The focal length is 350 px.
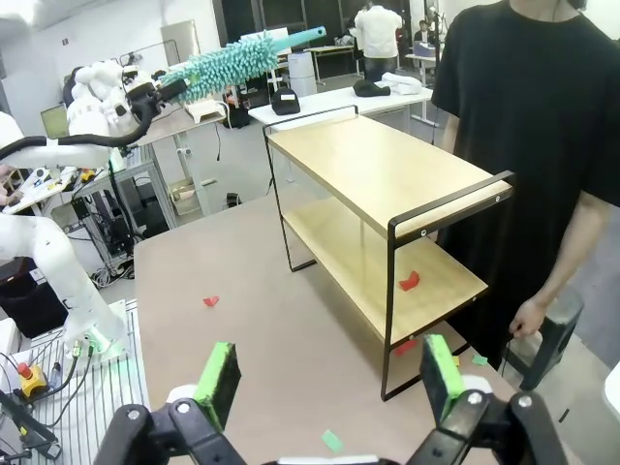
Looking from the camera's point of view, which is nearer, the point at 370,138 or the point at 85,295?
the point at 370,138

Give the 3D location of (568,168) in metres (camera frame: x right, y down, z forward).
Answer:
(0.470, -0.130, 0.501)

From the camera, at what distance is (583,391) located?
1.143 metres

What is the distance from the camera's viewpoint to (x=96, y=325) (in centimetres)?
82.3

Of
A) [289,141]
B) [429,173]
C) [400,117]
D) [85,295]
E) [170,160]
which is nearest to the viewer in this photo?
[429,173]

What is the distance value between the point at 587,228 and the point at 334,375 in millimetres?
571

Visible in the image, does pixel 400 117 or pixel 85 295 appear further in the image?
pixel 400 117

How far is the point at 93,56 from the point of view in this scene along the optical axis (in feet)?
14.948

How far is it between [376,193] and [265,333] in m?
0.413

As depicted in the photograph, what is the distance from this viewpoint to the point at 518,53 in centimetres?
48.8

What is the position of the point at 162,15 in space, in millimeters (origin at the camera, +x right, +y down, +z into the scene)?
(-2494, -3844, 4744)

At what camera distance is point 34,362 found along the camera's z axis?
0.820 metres

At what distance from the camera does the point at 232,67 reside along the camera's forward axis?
2.498ft

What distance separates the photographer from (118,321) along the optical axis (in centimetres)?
90.5

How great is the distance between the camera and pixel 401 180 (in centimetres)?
44.1

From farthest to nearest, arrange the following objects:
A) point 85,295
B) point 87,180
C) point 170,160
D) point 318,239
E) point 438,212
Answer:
1. point 170,160
2. point 87,180
3. point 85,295
4. point 318,239
5. point 438,212

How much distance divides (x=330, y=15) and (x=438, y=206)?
7162 millimetres

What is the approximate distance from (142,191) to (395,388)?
9.582ft

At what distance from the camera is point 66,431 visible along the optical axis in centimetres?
64.4

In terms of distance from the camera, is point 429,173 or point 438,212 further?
point 429,173

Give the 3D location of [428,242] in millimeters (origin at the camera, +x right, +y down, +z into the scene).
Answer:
(220, 5, 616)

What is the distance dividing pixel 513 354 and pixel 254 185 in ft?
8.323

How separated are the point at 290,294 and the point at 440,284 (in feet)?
1.190
